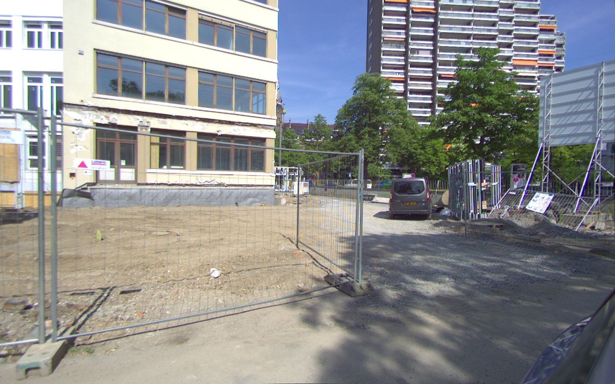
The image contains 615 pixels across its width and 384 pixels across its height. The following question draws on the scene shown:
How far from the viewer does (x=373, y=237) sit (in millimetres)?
9354

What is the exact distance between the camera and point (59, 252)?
6336 millimetres

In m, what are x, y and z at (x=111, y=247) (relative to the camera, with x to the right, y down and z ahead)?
(-4.15, 1.22, 6.86)

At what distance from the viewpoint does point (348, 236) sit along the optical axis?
377 inches

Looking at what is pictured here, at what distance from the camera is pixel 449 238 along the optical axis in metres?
9.33

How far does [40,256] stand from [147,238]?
7.72 feet

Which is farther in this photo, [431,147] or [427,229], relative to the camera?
[431,147]

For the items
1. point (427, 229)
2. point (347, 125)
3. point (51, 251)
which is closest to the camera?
point (51, 251)

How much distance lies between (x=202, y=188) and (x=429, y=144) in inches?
1433

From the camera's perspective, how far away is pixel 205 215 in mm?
13219

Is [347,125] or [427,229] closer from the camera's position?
[427,229]

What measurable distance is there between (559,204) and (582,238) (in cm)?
553

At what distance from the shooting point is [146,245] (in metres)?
6.97

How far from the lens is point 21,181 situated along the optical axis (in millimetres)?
23453

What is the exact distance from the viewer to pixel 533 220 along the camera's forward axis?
11761 millimetres

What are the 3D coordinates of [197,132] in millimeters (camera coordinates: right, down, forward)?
(-7329, -3685, 21989)

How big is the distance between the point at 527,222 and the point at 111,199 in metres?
21.4

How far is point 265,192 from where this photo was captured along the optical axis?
24.3 m

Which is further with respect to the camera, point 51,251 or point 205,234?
point 205,234

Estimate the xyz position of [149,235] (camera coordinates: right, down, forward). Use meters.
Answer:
(-3.93, 1.15, 8.10)

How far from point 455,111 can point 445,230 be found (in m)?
15.0

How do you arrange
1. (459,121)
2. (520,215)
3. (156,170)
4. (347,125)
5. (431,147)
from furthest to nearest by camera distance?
(431,147)
(347,125)
(459,121)
(156,170)
(520,215)

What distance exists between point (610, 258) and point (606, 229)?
629cm
